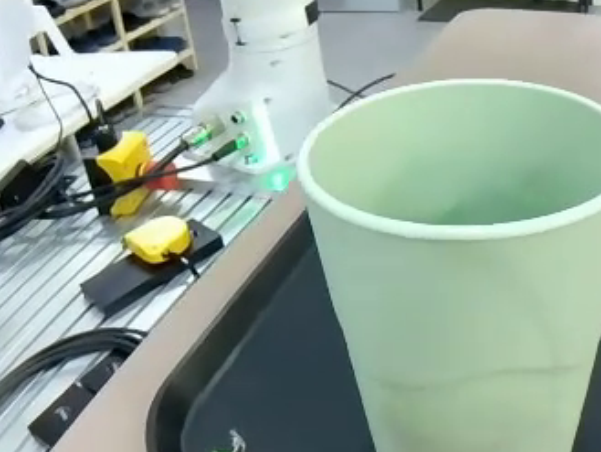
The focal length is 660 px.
[request] From where the camera stands, is the surface at (295, 26) or the surface at (433, 172) closer?
A) the surface at (295, 26) B) the surface at (433, 172)
[reply] B
[request] The surface at (569, 0) — depth?
A) 276 inches B) 143 inches C) 532 inches
[reply] B
[request] When you look at this picture and think about how far things are from the camera, which would you say is nearer, the surface at (139, 176) or the surface at (386, 136)?
A) the surface at (139, 176) B) the surface at (386, 136)
[reply] B
[request] How far away from the viewer does the surface at (329, 368) sit?
A) 6 inches B) 3 inches C) 13 inches
[reply] C
[request] From the surface at (433, 172), how far is the surface at (295, 26)?
A) 23 inches B) 13 inches
[reply] A
[request] Give me the range from the camera to the surface at (422, 180).
A) 4 inches B) 8 inches C) 3 inches D) 6 inches
[reply] B
[request] Roughly how far is the surface at (569, 0) from the surface at (139, 176) in the actual scene?
A) 46 inches B) 98 inches C) 67 inches D) 142 inches
[reply] D
